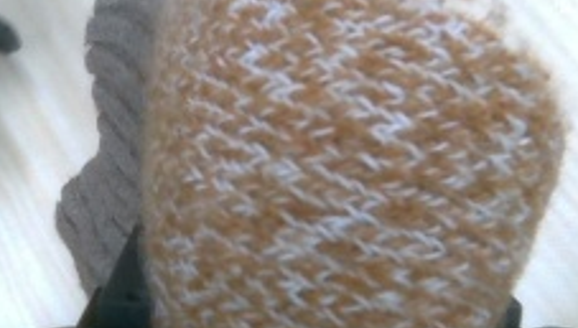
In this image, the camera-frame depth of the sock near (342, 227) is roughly 6.5 centimeters.
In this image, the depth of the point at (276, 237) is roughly 6.5 centimeters.
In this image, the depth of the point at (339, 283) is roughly 6.4 centimeters.
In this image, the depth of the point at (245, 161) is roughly 6.7 centimeters.
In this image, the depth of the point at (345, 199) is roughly 6.5 centimeters.
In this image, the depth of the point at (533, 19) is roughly 31.9 centimeters.
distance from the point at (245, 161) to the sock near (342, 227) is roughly 1.4 centimeters
